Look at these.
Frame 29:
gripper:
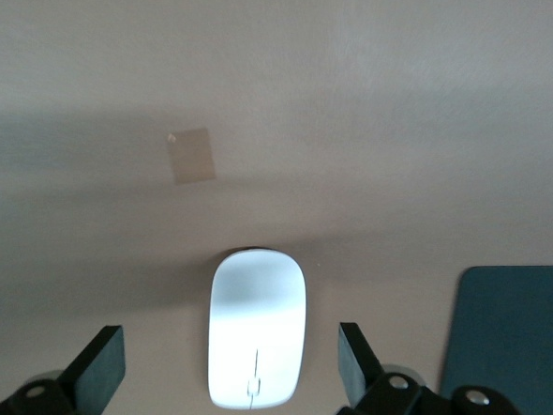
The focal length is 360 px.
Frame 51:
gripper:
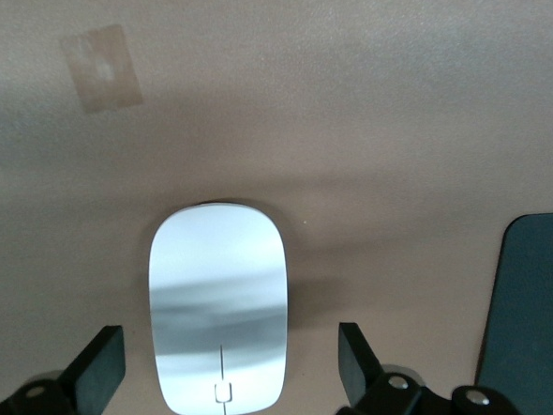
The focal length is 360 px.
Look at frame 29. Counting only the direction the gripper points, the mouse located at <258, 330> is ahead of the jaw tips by 5.6 centimeters.
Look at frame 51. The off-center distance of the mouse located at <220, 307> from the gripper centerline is 0.5 centimeters to the left.
